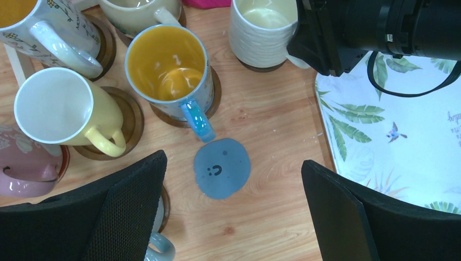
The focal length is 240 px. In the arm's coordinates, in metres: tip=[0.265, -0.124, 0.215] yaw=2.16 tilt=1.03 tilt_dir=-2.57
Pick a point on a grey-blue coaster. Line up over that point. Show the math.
Grey-blue coaster: at (221, 160)
Going straight down, the gripper lands at: (231, 167)
Offset right in the picture ~ -0.016 m
Offset up in the picture ~ 0.009 m
Picture right, in the arm's axes = (cos(yaw), sin(yaw)) = (cos(2.16), sin(2.16)) = (-0.556, 0.831)
Picture up, in the arm's axes = (-sin(yaw), cos(yaw)) = (-0.831, -0.556)
Move = offset right * picture right + offset up * picture up = -0.016 * (-0.556, 0.831) + 0.009 * (-0.831, -0.556) = (0.001, -0.018) m
Target = tip + move = (0.265, -0.124) + (0.001, -0.018) = (0.266, -0.142) m
Length of the move = sqrt(0.001**2 + (-0.018)**2) = 0.018 m
Lined up before moving (within 0.02 m)? 0.018 < 0.02, so yes
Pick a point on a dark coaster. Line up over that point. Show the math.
Dark coaster: at (133, 117)
Going straight down, the gripper lands at: (231, 167)
Offset right in the picture ~ -0.146 m
Offset up in the picture ~ 0.070 m
Picture right, in the arm's axes = (cos(yaw), sin(yaw)) = (cos(2.16), sin(2.16)) = (-0.556, 0.831)
Picture up, in the arm's axes = (-sin(yaw), cos(yaw)) = (-0.831, -0.556)
Move = offset right * picture right + offset up * picture up = -0.146 * (-0.556, 0.831) + 0.070 * (-0.831, -0.556) = (0.023, -0.160) m
Target = tip + move = (0.265, -0.124) + (0.023, -0.160) = (0.288, -0.284) m
Length of the move = sqrt(0.023**2 + (-0.160)**2) = 0.162 m
Lined up before moving (within 0.02 m)? 0.162 >= 0.02, so no
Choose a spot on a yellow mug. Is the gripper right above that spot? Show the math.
Yellow mug: at (68, 113)
Going straight down, the gripper lands at: (231, 167)
Offset right in the picture ~ -0.216 m
Offset up in the picture ~ 0.064 m
Picture right, in the arm's axes = (cos(yaw), sin(yaw)) = (cos(2.16), sin(2.16)) = (-0.556, 0.831)
Picture up, in the arm's axes = (-sin(yaw), cos(yaw)) = (-0.831, -0.556)
Move = offset right * picture right + offset up * picture up = -0.216 * (-0.556, 0.831) + 0.064 * (-0.831, -0.556) = (0.067, -0.215) m
Target = tip + move = (0.265, -0.124) + (0.067, -0.215) = (0.332, -0.339) m
Length of the move = sqrt(0.067**2 + (-0.215)**2) = 0.225 m
Lined up (within 0.02 m)? 0.225 >= 0.02, so no
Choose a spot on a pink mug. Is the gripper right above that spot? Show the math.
Pink mug: at (34, 161)
Going straight down, the gripper lands at: (231, 167)
Offset right in the picture ~ -0.237 m
Offset up in the picture ~ 0.001 m
Picture right, in the arm's axes = (cos(yaw), sin(yaw)) = (cos(2.16), sin(2.16)) = (-0.556, 0.831)
Picture up, in the arm's axes = (-sin(yaw), cos(yaw)) = (-0.831, -0.556)
Move = offset right * picture right + offset up * picture up = -0.237 * (-0.556, 0.831) + 0.001 * (-0.831, -0.556) = (0.131, -0.198) m
Target = tip + move = (0.265, -0.124) + (0.131, -0.198) = (0.396, -0.322) m
Length of the move = sqrt(0.131**2 + (-0.198)**2) = 0.237 m
Lined up (within 0.02 m)? 0.237 >= 0.02, so no
